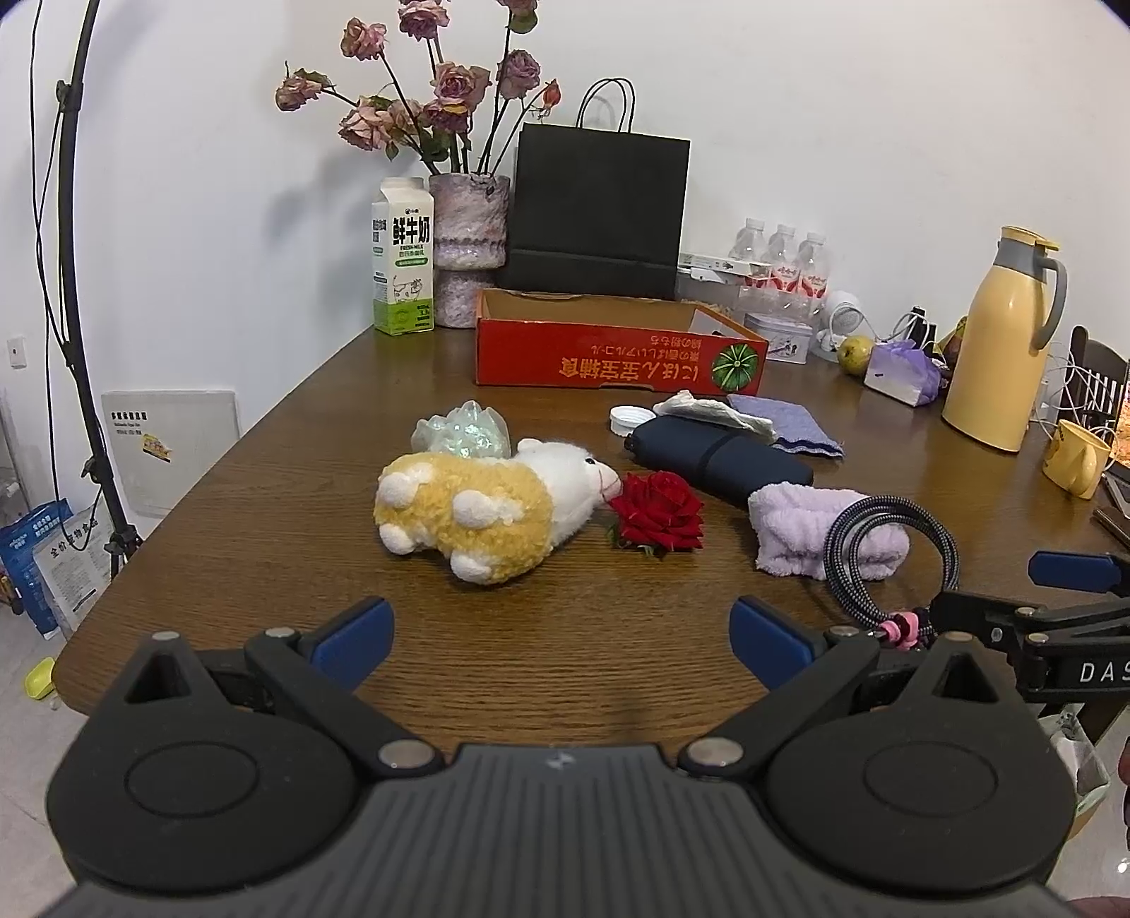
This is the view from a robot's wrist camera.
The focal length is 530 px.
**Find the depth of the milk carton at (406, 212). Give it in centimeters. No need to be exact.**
Depth: 64 centimeters.

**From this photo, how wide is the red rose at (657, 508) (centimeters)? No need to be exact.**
5 centimeters, roughly.

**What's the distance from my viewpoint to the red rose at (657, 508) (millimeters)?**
Close to 299 millimeters.

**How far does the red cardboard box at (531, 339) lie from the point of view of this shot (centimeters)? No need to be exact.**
It's about 51 centimeters away.

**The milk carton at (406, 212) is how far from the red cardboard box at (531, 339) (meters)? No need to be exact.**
It comes to 0.32 meters.

